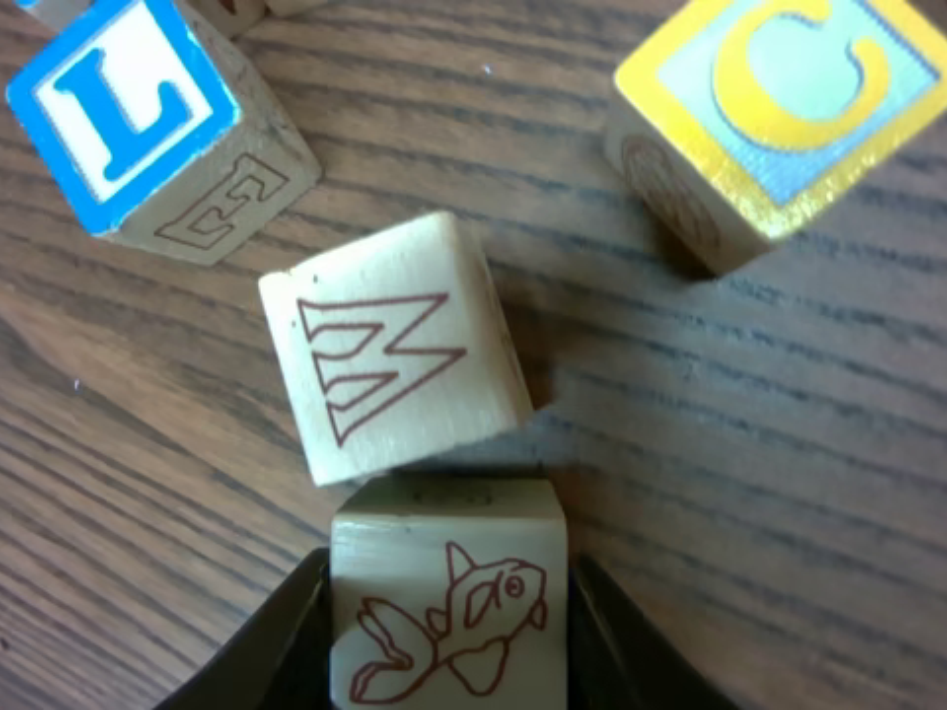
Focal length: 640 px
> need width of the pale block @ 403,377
31 millimetres
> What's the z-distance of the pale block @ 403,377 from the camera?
83 millimetres
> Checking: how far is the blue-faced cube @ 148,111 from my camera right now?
91 millimetres
